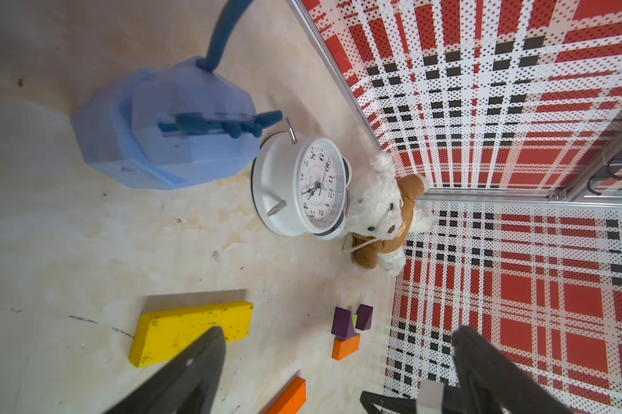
<question>To give the yellow block at (168, 329) more sideways clearance from the orange bar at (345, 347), which way should the yellow block at (168, 329) be slid in the image, right or left?</question>
<answer>Left</answer>
<question>Should the photographer's focus distance for the orange bar be set farther or nearer compared with that for the clock?</question>
<answer>Farther</answer>
<question>Always grabbing the leftmost remaining item in view, which of the yellow block at (168, 329) or the clock gets picked second?</question>
<answer>The clock</answer>
<question>Would a stick that only spans the distance from the camera to the clock be long enough to touch the orange bar from the camera?</question>
<answer>No</answer>
<question>With a gradient filter shading the upper part of the frame, which of the clock or the orange bar receives heavier shading?</question>
<answer>The clock</answer>
